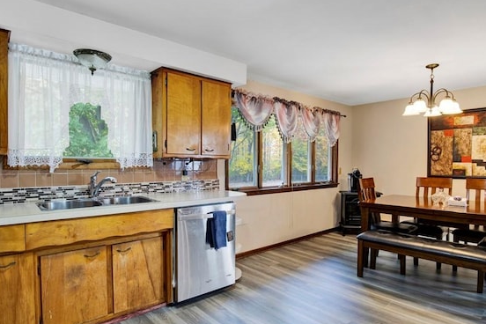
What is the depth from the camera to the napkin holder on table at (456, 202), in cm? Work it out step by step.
Opposite edges: (447, 200), (466, 202)
Actual span parallel to the image plane ≈ 20.1 cm
Apparent span = √((466 − 447)² + (202 − 200)²) = 19 px
Focal length ≈ 290 px
Depth = focal length × actual span / apparent span = 290 × 20.1 / 19 = 306.8 cm
